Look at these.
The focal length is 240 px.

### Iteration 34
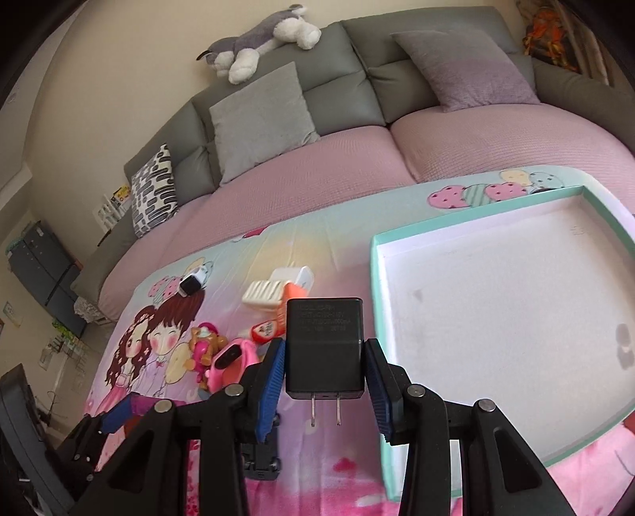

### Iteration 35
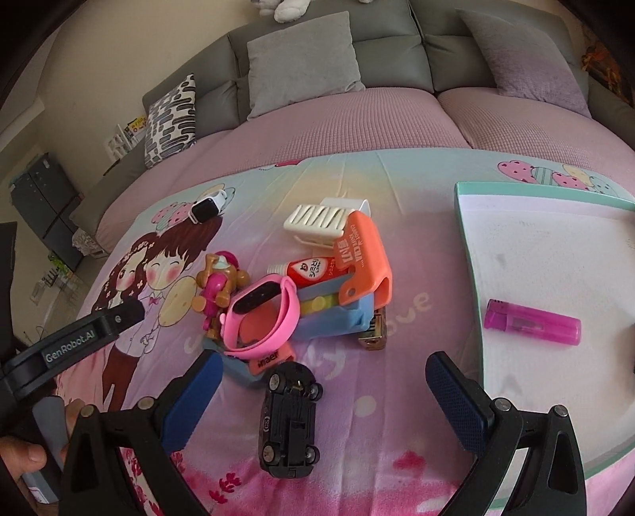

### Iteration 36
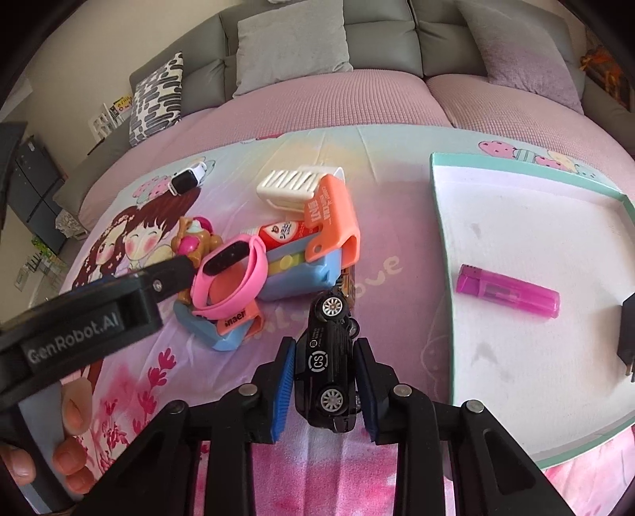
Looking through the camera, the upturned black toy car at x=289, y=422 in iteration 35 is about 11.8 centimeters away.
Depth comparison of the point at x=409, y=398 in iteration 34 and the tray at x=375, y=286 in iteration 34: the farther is the tray at x=375, y=286 in iteration 34.
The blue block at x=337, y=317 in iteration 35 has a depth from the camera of 13.9 centimeters.
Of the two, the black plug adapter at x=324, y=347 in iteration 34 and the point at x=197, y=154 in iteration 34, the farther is the point at x=197, y=154 in iteration 34.
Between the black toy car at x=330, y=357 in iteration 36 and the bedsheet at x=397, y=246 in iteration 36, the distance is 10.4 centimeters.
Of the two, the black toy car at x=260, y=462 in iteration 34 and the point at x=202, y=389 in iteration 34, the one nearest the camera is the black toy car at x=260, y=462 in iteration 34.
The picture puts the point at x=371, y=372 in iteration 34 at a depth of 9.8 centimeters.
